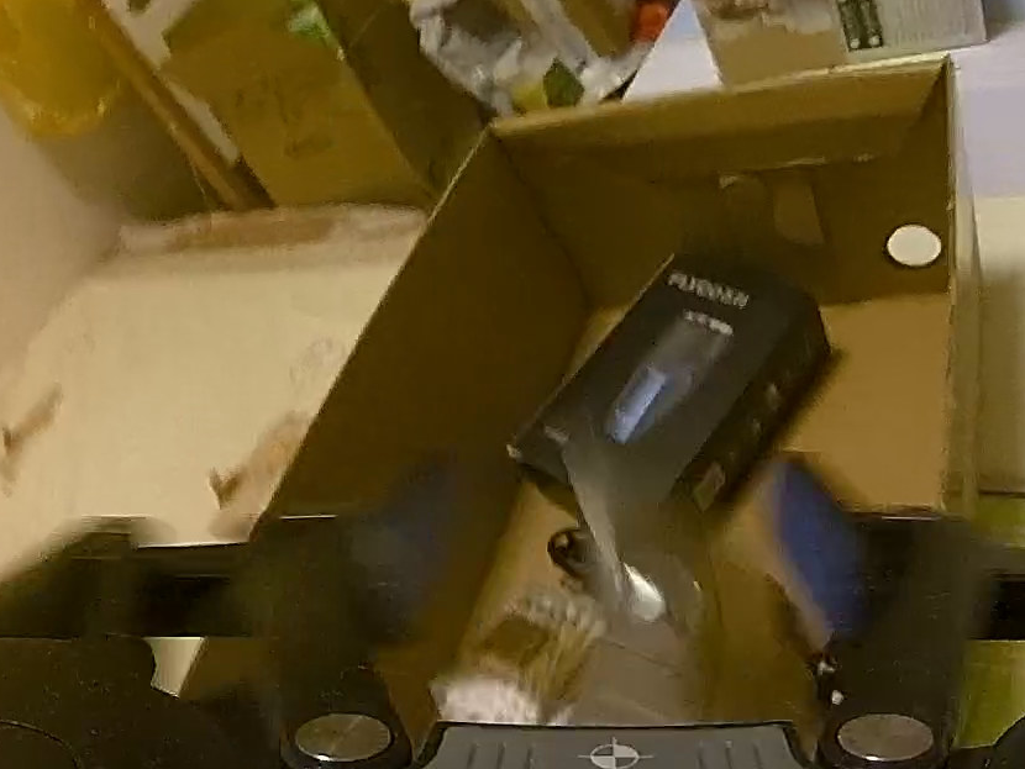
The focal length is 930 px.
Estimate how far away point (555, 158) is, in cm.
42.2
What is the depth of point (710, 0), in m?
0.56
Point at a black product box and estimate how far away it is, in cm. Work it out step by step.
Pixel: (687, 390)
Edge pixels: (608, 333), (758, 462)
Size in the image = √((758 − 608)² + (462 − 333)²) = 198 px
True size ≈ 8.7 cm
Depth = focal length × true size / size in the image = 930 × 8.7 / 198 = 40.9 cm
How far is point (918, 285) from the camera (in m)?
0.41
